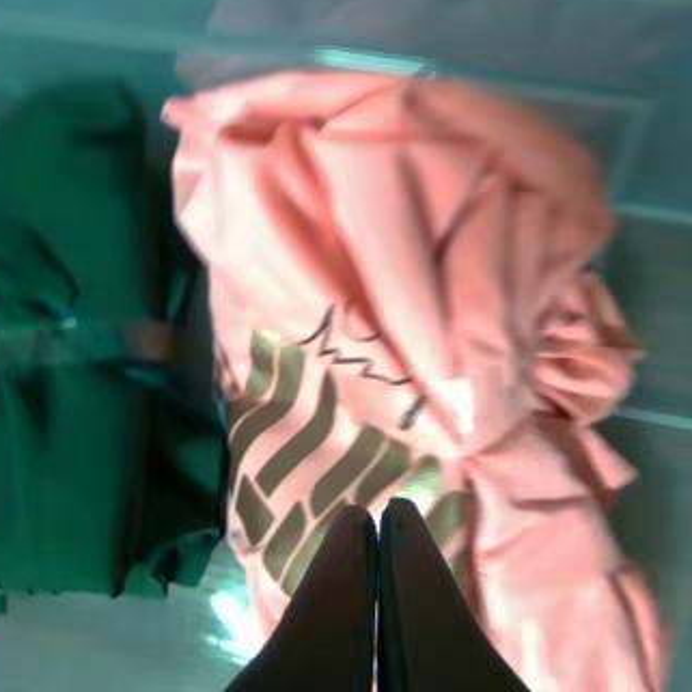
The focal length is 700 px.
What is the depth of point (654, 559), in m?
0.236
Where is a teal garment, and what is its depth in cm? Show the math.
Pixel: (31, 479)
Edges: (30, 98), (30, 591)
Size in the image = 591 - 98 = 493 px
Physical size ~ 14.9 cm
Distance from the camera = focal length * physical size / size in the image = 700 * 14.9 / 493 = 21.2 cm
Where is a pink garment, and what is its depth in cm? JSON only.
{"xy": [395, 218], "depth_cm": 16.5}
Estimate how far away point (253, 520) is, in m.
0.195
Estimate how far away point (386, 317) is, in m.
0.168
